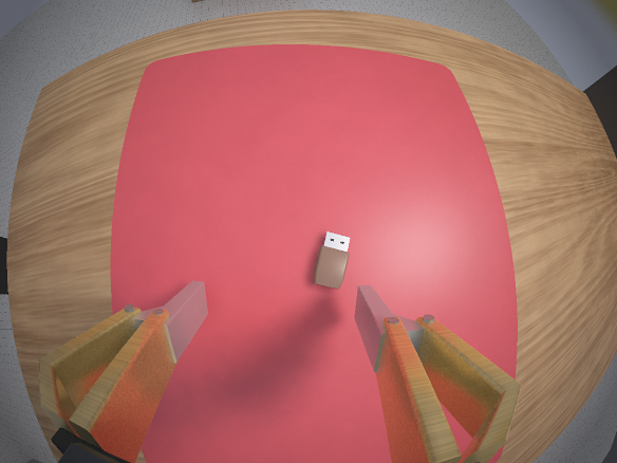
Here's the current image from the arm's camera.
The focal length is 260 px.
[request] Can you measure the surface at (399, 107) to the surface at (423, 169)? I need it in centimeters.
[reply] 5.7 cm
[request] How much is the distance from the plug at pixel (332, 261) to the surface at (159, 24)? I need it in centimeters.
[reply] 189.5 cm
[request] Which object, the surface at (378, 40) or the plug at pixel (332, 261), has more distance to the camera?
[reply] The surface at (378, 40)
[request] What's the range from the camera to the surface at (411, 21)? I need it in centimeters.
[reply] 22.7 cm
[request] Camera distance of the surface at (399, 107)? I need it in centimeters.
[reply] 18.3 cm
[request] How do the surface at (159, 24) and the surface at (318, 254) compare, which is closer to the camera?
[reply] The surface at (318, 254)
[request] is the surface at (258, 265) closer than 34 cm to the camera
[reply] Yes
